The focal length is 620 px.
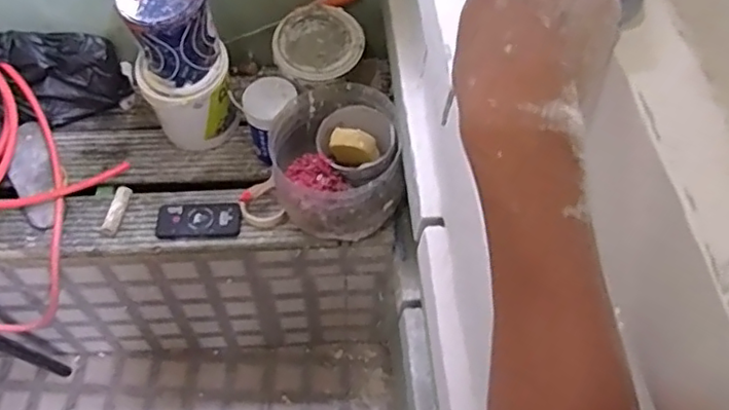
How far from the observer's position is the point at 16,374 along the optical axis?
1.51m

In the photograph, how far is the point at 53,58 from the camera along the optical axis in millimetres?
1230

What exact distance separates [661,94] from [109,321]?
4.387 ft

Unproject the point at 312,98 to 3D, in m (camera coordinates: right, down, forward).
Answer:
(-0.103, -0.201, 1.170)

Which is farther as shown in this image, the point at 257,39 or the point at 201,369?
the point at 201,369

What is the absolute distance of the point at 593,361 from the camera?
279mm

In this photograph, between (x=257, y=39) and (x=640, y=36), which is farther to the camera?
(x=257, y=39)

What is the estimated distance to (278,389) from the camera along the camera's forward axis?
1558 millimetres

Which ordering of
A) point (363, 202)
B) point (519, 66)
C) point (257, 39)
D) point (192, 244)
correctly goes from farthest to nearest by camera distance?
point (257, 39)
point (192, 244)
point (363, 202)
point (519, 66)

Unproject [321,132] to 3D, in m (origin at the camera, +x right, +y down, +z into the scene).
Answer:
(-0.085, -0.136, 1.161)

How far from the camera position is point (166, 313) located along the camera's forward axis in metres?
1.40

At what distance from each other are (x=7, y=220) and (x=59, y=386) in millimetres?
555

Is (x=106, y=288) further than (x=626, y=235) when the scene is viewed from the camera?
Yes

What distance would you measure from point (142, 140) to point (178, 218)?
240mm

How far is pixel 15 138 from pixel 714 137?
4.058 feet

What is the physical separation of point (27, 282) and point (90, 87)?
0.42m

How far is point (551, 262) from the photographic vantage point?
0.28 metres

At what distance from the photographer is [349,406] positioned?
5.040 feet

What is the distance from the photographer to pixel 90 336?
4.750ft

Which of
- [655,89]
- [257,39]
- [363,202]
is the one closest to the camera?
[655,89]

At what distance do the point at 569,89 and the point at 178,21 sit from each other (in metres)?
0.87

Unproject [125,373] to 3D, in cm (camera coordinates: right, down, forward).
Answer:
(-60.9, 42.8, 153.5)

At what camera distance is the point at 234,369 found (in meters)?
1.57
